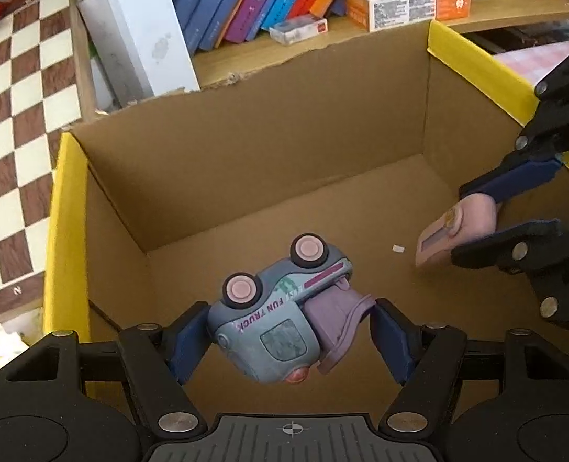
> the depth at the spot at pixel column 268, row 379, in centimeters?
It's 12.7 cm away.
> What's the depth of the spot at pixel column 98, row 167 in this frame, in centimeters?
Looks like 21.1 cm.
> Range to the spot at pixel column 225, row 312, in centimeters?
12.9 cm, roughly.
> Distance between the spot at pixel column 111, row 193 and the spot at pixel column 268, row 379 please
Report lengths in centimeters.
It's about 16.2 cm.
> Does the spot at pixel column 111, row 193 fall at a range of less than 10 cm from the camera?
no
> Looking at this photo, what's the depth of the spot at pixel column 228, row 404, in centimeters?
Estimated at 20.7 cm.
